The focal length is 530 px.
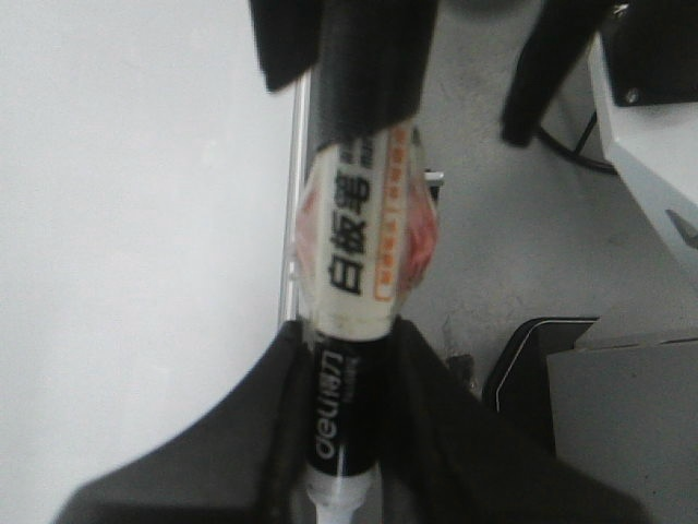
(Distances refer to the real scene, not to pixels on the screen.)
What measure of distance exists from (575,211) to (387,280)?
1155mm

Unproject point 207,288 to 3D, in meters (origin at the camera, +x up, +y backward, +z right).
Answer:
(-0.035, -0.373, -0.099)

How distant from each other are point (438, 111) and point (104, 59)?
40.99 inches

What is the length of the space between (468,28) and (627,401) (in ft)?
3.44

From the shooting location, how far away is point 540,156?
1212 millimetres

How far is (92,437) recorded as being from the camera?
0.964 ft

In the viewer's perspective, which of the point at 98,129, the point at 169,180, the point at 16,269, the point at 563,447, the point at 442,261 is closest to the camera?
the point at 16,269

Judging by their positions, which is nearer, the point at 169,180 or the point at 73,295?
the point at 73,295

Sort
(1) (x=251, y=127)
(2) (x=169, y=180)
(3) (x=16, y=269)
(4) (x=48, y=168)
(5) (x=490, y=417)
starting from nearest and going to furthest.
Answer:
(5) (x=490, y=417) < (3) (x=16, y=269) < (4) (x=48, y=168) < (2) (x=169, y=180) < (1) (x=251, y=127)

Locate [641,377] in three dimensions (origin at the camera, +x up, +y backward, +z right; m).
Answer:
(-0.156, -0.603, 0.326)

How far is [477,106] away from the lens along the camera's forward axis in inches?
50.72

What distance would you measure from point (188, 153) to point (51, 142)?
3.63 inches

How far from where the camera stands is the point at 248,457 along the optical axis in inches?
2.64

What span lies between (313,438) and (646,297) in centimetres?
111.7

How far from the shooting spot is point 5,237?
281 millimetres

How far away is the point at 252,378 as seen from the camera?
0.10m

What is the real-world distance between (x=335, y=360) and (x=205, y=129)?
1.091ft

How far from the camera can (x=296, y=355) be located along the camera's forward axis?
10.7 cm

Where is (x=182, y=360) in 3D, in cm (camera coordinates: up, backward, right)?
(-7.9, -34.6, -10.8)

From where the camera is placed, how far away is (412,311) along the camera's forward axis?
1.12m

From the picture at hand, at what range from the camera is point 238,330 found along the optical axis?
1.264 feet

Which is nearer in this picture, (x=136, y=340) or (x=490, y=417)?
(x=490, y=417)

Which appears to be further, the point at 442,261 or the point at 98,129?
the point at 442,261
